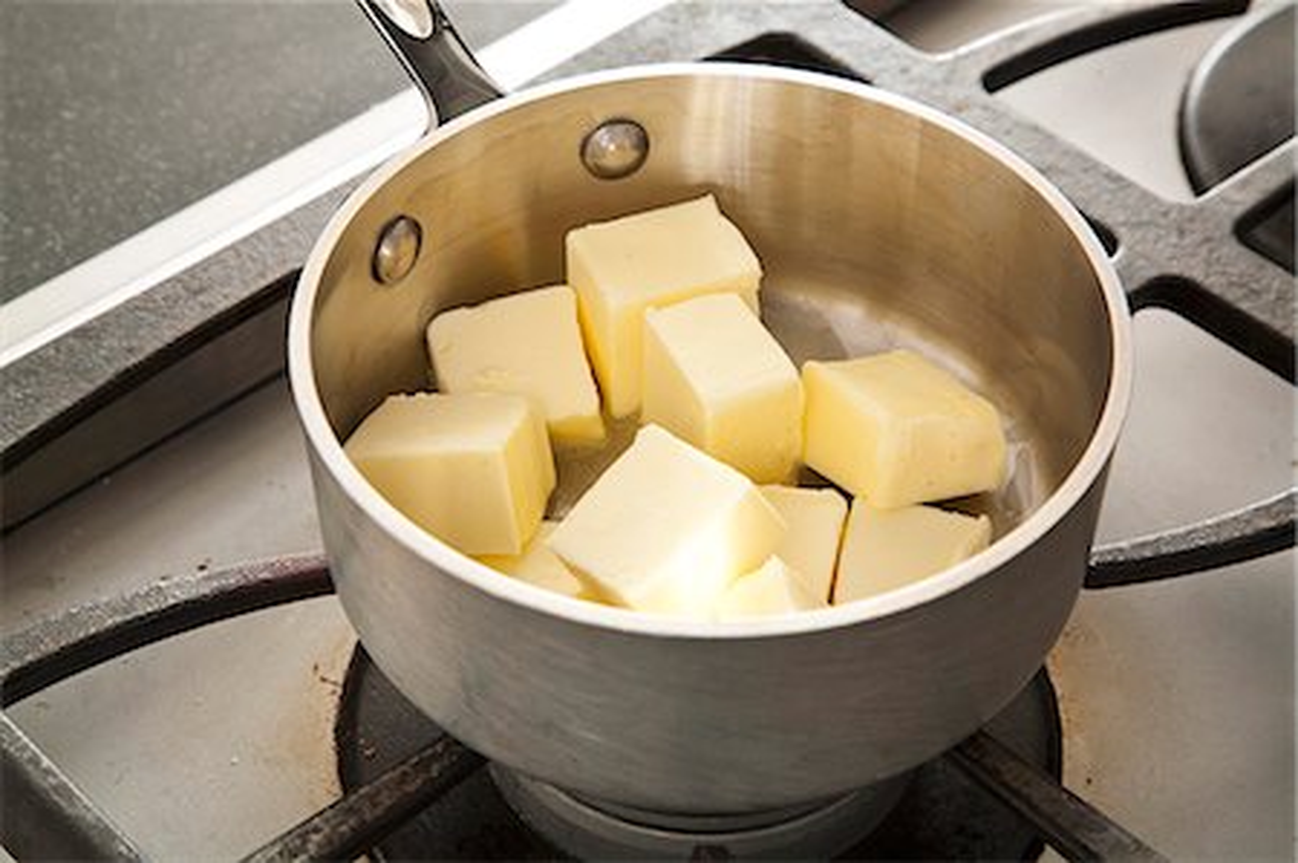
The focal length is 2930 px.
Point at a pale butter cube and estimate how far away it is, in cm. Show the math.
Position in the image: (667, 529)
Endpoints: (552, 541), (777, 515)
Size in pixels = √((777 − 552)² + (541 − 515)²) = 226 px
Physical size ≈ 4.3 cm
Depth = focal length × physical size / size in pixels = 2930 × 4.3 / 226 = 55.7 cm
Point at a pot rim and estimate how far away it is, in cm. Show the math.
Position in the image: (676, 624)
Endpoints: (289, 382), (1126, 393)
Size in pixels = √((1126 − 289)² + (393 − 382)²) = 837 px
Physical size ≈ 14.6 cm
Depth = focal length × physical size / size in pixels = 2930 × 14.6 / 837 = 51.1 cm
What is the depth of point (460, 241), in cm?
63.4
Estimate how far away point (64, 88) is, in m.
0.773
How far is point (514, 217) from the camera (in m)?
0.641
